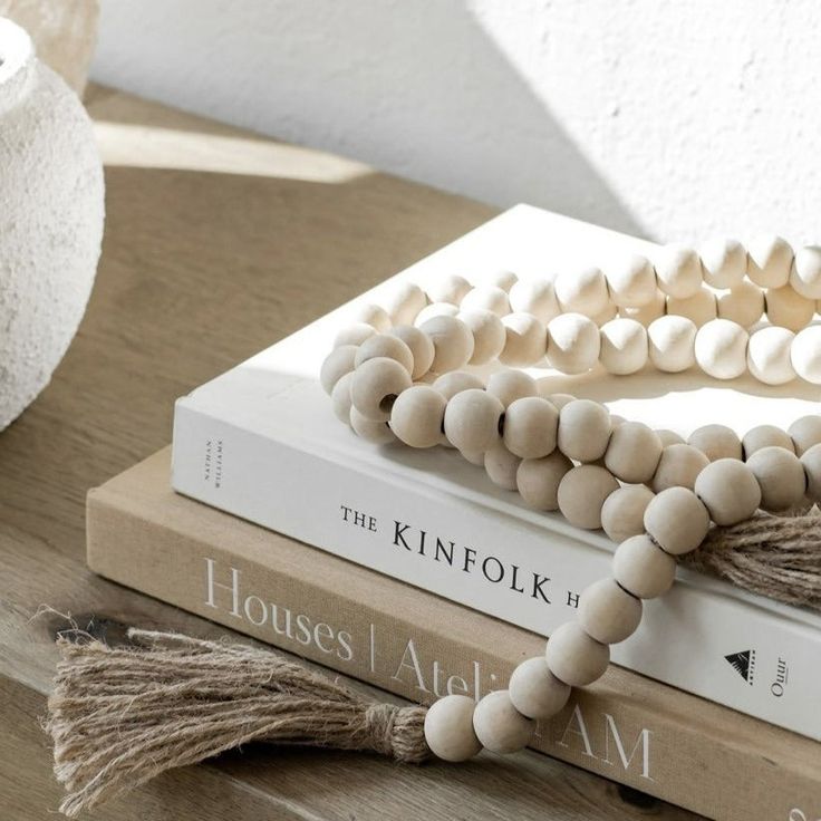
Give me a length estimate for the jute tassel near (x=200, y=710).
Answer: 11.9 cm
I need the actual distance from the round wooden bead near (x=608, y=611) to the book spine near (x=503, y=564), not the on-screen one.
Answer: 5.4 cm
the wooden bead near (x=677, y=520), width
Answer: 2.0 cm
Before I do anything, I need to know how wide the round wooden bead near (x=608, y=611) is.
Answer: 2.0 cm
